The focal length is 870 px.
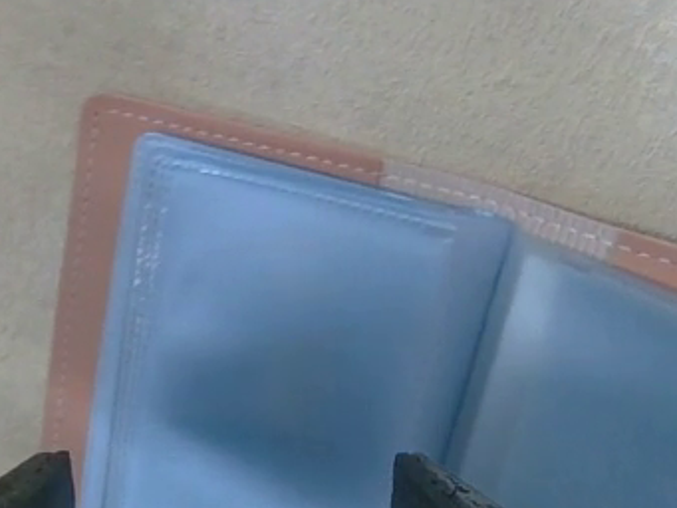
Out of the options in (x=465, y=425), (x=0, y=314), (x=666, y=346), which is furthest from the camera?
(x=0, y=314)

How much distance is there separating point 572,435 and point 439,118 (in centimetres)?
6.0

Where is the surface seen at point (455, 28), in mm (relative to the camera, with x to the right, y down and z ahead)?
(19, -38, 154)

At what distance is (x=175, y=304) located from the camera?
16.3cm

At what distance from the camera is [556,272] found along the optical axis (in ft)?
0.488

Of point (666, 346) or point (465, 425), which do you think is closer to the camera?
point (666, 346)

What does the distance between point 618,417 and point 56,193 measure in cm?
11.6

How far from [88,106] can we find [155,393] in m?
0.059

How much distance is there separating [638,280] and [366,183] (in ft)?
0.165

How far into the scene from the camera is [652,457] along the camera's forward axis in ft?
0.464

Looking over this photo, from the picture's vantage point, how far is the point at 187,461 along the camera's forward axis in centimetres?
17.0

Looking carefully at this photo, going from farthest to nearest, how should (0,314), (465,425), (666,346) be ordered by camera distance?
(0,314)
(465,425)
(666,346)

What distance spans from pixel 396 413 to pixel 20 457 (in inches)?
3.69

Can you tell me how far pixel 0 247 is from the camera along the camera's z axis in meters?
0.182

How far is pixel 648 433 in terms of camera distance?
14.1 centimetres

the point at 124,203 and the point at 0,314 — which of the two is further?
the point at 0,314

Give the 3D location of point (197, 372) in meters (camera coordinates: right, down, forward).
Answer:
(-0.028, 0.023, 0.166)

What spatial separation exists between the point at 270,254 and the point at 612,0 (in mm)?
70

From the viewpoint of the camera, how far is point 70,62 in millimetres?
169

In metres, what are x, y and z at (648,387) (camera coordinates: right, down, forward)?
(0.049, 0.022, 0.141)

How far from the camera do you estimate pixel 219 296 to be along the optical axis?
161mm

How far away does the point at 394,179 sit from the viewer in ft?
0.530

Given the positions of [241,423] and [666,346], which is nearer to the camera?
[666,346]
